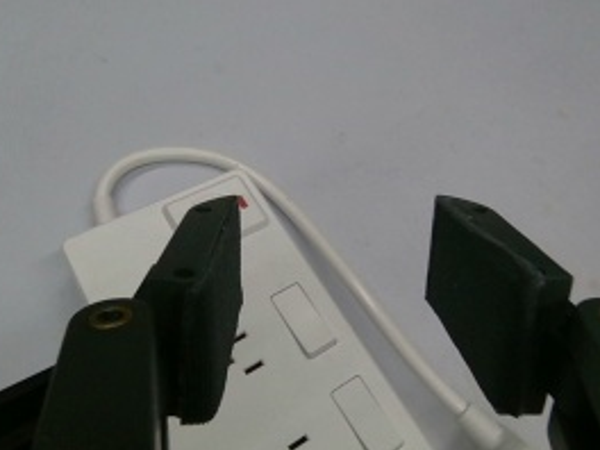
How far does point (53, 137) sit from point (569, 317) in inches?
9.75

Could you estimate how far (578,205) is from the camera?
0.913ft

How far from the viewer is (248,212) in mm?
216

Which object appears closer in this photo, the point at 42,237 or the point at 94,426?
the point at 94,426

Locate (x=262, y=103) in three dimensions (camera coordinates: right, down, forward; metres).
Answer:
(-0.021, -0.068, 0.279)

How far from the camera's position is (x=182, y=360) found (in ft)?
0.25

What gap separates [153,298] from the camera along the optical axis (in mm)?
76

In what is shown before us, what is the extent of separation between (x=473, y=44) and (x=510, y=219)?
0.14 m

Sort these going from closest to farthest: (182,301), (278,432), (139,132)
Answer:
(182,301) < (278,432) < (139,132)

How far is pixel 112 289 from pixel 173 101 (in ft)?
0.40

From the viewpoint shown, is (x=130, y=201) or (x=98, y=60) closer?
(x=130, y=201)

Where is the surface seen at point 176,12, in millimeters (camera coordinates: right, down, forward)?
(-76, -131, 305)

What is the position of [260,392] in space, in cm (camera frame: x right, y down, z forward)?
(-1.5, 6.2, 18.1)

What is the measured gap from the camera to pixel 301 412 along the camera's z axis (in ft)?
0.59

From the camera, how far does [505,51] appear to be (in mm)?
335

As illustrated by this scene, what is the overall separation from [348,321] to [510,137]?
16.1cm

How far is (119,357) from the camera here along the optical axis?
0.210 ft

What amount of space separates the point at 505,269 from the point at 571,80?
0.31m

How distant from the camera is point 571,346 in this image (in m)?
0.07

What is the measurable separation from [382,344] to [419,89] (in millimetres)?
164

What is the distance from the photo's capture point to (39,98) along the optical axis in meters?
0.26

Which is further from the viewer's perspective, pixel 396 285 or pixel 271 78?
pixel 271 78

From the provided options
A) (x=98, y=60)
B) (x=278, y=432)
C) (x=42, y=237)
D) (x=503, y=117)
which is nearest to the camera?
(x=278, y=432)
